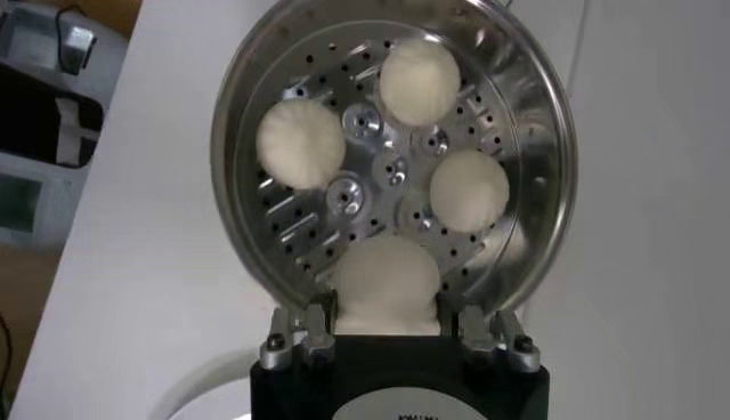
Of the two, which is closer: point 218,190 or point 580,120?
point 218,190

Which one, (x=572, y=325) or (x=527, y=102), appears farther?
(x=572, y=325)

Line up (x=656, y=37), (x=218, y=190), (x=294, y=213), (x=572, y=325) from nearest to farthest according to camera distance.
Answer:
(x=218, y=190) < (x=294, y=213) < (x=572, y=325) < (x=656, y=37)

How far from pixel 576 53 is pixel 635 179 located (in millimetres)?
222

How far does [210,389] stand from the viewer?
1.405 feet

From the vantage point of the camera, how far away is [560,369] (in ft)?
1.79

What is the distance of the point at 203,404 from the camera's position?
1.407 feet

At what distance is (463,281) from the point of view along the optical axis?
37.1 cm

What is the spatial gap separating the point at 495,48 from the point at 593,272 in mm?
401

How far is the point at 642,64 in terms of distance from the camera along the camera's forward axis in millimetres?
602

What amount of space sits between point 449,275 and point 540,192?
116mm

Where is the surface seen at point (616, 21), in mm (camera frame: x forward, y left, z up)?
(596, -398, 306)

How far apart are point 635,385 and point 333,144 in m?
0.61

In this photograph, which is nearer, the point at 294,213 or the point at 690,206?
the point at 294,213

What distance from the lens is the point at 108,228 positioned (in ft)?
1.44

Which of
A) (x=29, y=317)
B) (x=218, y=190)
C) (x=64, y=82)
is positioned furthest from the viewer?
(x=29, y=317)

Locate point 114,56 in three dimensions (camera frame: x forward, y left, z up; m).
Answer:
(0.929, 0.639, 0.389)

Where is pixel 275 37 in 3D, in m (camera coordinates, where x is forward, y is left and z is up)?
(0.295, 0.075, 0.139)

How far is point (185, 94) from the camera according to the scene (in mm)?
462

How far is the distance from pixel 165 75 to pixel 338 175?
282mm

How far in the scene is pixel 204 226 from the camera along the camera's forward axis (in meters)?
0.46

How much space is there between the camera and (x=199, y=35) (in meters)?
0.47

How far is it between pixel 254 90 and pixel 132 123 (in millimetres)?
218
